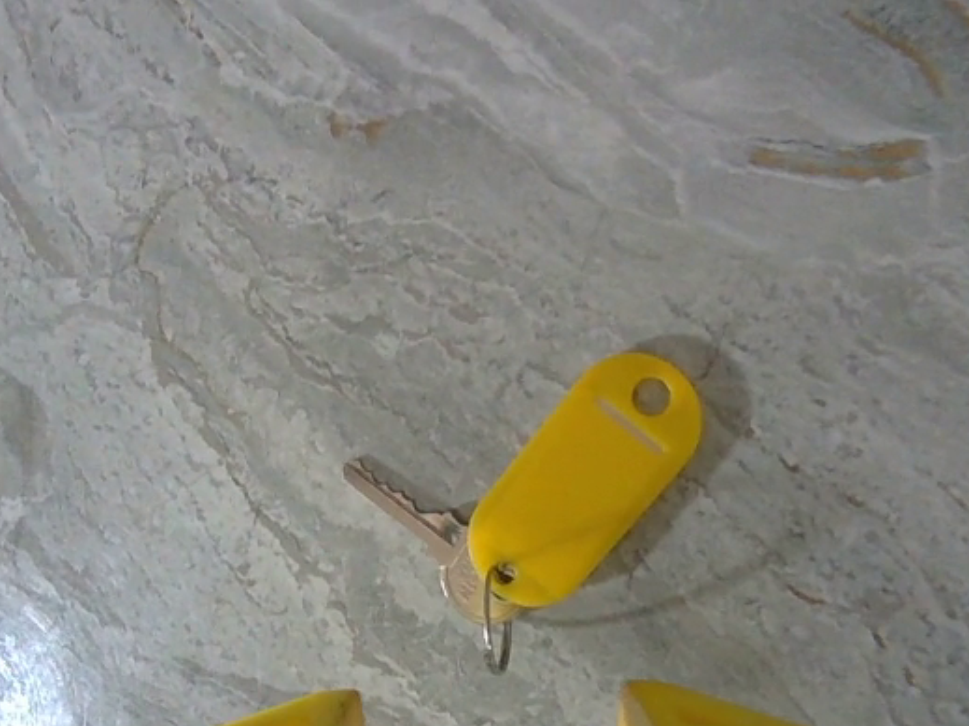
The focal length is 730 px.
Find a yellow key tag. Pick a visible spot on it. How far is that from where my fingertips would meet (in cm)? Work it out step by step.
Where the fingertips would meet: pixel (492, 721), depth ≈ 9.3 cm
Yellow key tag: pixel (613, 448), depth ≈ 11.7 cm
Ahead = object depth - fingertip depth = 11.7 - 9.3 = 2.4 cm
Right of the fingertips ≈ 2.0 cm
Down from the fingertips ≈ -3.5 cm
Distance = √(ahead² + right² + down²) = √(2.4² + 2.0² + (-3.5)²) = 4.7 cm
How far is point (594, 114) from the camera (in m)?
0.118
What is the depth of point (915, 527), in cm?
10.8
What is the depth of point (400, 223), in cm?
13.1
